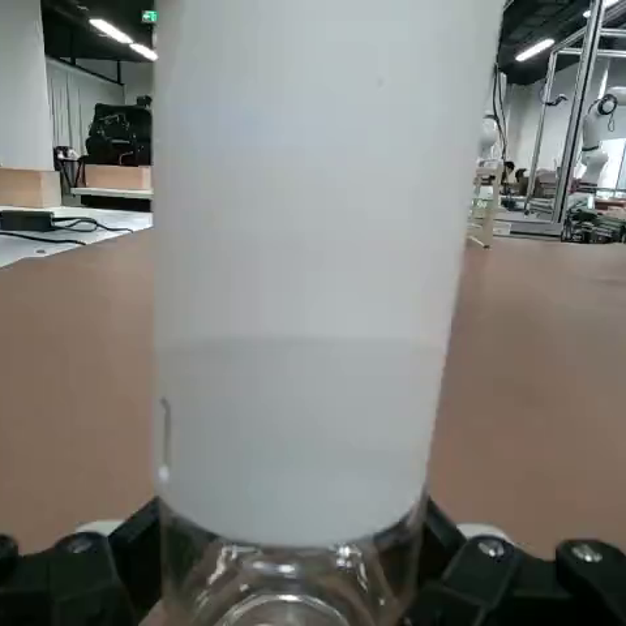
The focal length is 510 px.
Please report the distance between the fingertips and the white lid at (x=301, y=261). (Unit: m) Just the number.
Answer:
0.10
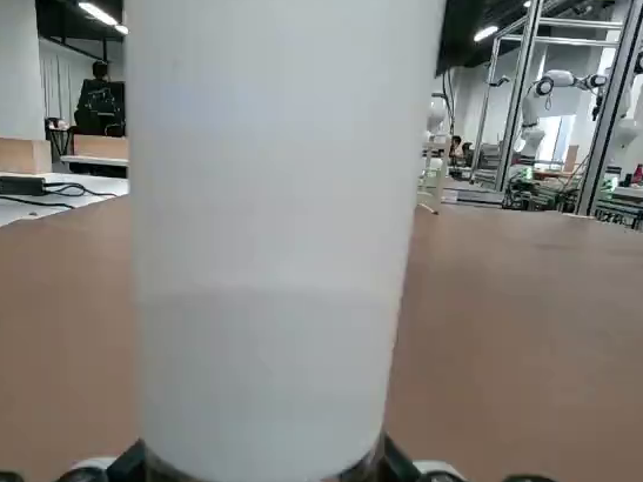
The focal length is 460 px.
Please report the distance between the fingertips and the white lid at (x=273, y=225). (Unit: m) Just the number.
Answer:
0.10
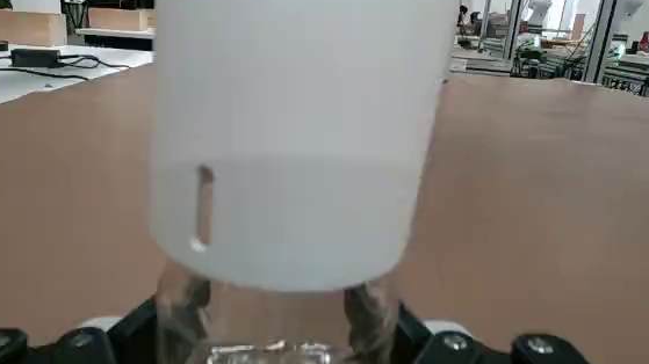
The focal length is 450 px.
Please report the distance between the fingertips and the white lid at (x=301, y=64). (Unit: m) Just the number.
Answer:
0.10
